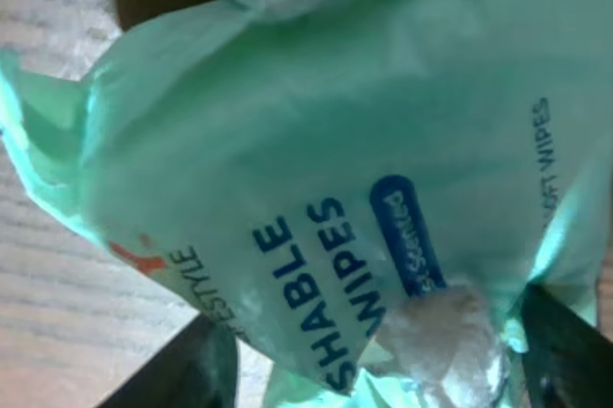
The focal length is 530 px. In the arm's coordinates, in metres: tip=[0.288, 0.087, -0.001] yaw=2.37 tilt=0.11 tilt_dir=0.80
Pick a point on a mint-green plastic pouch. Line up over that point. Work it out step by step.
Mint-green plastic pouch: pixel (327, 147)
Where the gripper would land: (363, 340)
Error right in the picture: about -0.005 m
Error up in the picture: about 0.044 m
Picture right, in the arm's axes = (cos(yaw), sin(yaw)) = (cos(2.37), sin(2.37)) = (-0.717, 0.697)
Picture up, in the arm's axes = (-sin(yaw), cos(yaw)) = (-0.697, -0.717)
Move = error right * picture right + error up * picture up = -0.005 * (-0.717, 0.697) + 0.044 * (-0.697, -0.717) = (-0.027, -0.035) m
Target = tip + move = (0.288, 0.087) + (-0.027, -0.035) = (0.261, 0.052) m
Distance to move = sqrt((-0.027)^2 + (-0.035)^2) = 0.044 m
Lined up before the move (within 0.02 m)? 0.044 >= 0.02, so no
